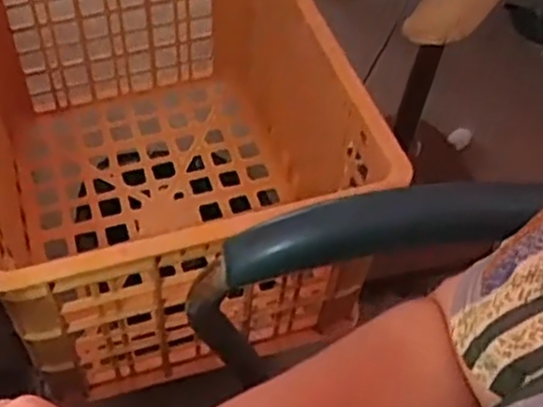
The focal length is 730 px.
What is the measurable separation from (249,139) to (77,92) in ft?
0.832

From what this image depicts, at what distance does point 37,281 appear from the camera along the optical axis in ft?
1.858

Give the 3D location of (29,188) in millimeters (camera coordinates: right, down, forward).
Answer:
(-314, -19, 920)

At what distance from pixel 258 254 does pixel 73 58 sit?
2.045 ft

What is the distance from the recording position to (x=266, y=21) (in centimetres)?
98.0

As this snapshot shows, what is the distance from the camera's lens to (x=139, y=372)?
2.609 ft

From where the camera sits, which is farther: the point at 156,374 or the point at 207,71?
the point at 207,71

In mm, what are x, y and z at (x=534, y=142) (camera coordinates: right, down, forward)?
(498, -119, 1479)

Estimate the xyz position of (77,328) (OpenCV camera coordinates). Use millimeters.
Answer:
(-179, 115, 662)

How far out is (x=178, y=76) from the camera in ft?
3.466

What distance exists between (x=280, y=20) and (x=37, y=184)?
15.26 inches

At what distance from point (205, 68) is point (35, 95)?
0.248 m

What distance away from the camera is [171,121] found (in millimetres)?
1039

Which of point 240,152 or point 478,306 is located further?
point 240,152

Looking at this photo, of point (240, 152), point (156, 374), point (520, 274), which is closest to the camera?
point (520, 274)

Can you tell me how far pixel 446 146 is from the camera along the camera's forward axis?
53.81 inches

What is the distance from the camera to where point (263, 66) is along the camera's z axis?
3.427ft

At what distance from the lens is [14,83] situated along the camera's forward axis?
925 millimetres

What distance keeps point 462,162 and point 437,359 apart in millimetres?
1088

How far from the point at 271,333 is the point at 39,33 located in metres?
0.478

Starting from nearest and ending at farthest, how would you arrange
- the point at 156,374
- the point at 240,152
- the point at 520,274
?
the point at 520,274, the point at 156,374, the point at 240,152

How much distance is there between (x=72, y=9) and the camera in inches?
35.69
